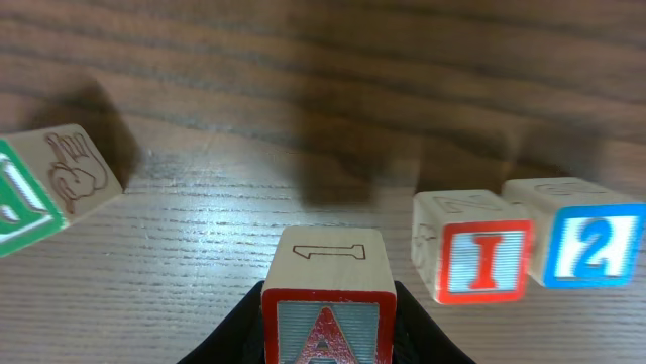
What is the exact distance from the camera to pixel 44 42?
0.110 m

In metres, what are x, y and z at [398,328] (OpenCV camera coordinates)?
(0.016, 0.032, 0.071)

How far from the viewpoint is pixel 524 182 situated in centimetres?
12.2

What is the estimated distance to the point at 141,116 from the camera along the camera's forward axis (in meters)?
0.118

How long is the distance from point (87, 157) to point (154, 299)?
65mm

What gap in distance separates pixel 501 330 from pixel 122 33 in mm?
195

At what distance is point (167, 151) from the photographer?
122 millimetres

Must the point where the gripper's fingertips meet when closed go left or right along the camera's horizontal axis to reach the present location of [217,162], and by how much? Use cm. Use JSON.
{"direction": "left", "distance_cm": 4.0}

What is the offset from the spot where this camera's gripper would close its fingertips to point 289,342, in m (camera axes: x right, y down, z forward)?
(-0.007, 0.002, -0.022)

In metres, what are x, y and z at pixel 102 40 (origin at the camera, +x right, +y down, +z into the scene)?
(-0.076, -0.048, 0.110)

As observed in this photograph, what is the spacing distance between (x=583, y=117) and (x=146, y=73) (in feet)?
0.529

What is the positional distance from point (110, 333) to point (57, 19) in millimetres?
126

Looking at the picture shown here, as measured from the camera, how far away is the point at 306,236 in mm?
93

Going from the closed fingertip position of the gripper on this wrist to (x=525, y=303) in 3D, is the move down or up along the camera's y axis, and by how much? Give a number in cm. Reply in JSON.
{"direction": "down", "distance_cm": 2.1}

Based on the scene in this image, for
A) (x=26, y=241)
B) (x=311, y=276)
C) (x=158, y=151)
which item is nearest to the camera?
(x=311, y=276)

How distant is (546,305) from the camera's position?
0.147 meters

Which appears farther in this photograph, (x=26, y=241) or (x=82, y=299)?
(x=82, y=299)

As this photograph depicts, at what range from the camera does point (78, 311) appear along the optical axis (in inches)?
5.52

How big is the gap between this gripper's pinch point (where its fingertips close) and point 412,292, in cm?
6.3

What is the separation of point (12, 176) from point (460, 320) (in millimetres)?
172

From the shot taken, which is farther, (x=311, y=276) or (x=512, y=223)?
(x=512, y=223)

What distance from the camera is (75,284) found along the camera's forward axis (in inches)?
5.37

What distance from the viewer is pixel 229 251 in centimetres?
13.4

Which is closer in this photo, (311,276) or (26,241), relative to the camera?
(311,276)

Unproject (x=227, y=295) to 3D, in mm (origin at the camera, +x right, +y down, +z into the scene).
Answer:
(-42, 49, 140)

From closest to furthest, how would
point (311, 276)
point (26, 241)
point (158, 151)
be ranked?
point (311, 276)
point (26, 241)
point (158, 151)
